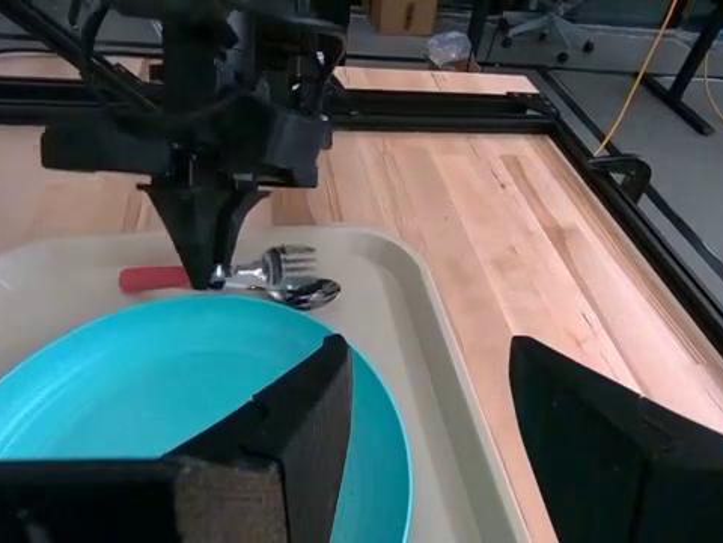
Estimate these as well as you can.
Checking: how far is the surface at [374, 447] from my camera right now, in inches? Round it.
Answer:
12 inches
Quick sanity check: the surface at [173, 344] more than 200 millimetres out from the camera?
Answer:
Yes
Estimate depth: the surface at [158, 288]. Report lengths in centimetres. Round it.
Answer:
40 centimetres
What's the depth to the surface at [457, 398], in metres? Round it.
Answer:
0.34 metres
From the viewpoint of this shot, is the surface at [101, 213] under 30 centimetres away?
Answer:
No
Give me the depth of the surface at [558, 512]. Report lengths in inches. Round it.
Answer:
3 inches
